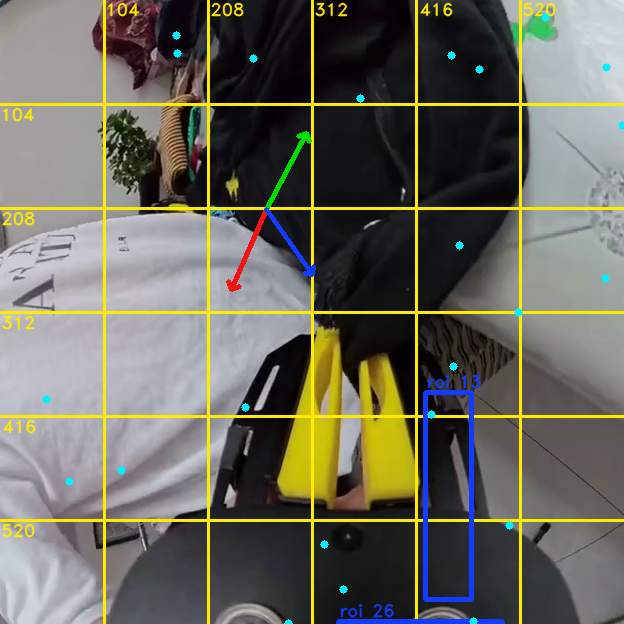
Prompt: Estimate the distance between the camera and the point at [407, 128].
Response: 13 cm

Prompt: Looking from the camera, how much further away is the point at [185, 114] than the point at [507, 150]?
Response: 68 cm

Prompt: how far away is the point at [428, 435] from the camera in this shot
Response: 6 cm

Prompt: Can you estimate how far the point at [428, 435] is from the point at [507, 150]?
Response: 13 cm

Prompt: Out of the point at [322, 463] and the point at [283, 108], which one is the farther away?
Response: the point at [283, 108]

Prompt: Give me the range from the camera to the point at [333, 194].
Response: 20 cm

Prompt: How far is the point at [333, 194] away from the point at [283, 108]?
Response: 13 cm

